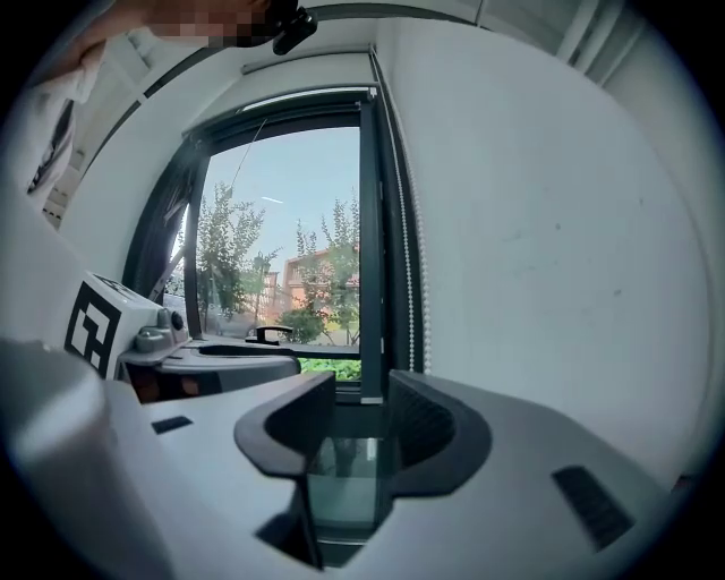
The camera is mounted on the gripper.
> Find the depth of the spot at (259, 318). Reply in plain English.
The spot at (259, 318) has a depth from the camera of 48.6 centimetres.
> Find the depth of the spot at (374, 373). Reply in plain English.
The spot at (374, 373) has a depth from the camera of 23.5 centimetres.
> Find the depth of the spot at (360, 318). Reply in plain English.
The spot at (360, 318) has a depth from the camera of 25.3 centimetres.
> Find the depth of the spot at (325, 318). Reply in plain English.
The spot at (325, 318) has a depth from the camera of 48.1 centimetres.
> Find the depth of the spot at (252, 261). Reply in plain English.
The spot at (252, 261) has a depth from the camera of 48.1 centimetres.
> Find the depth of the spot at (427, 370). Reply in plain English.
The spot at (427, 370) has a depth from the camera of 19.1 centimetres.
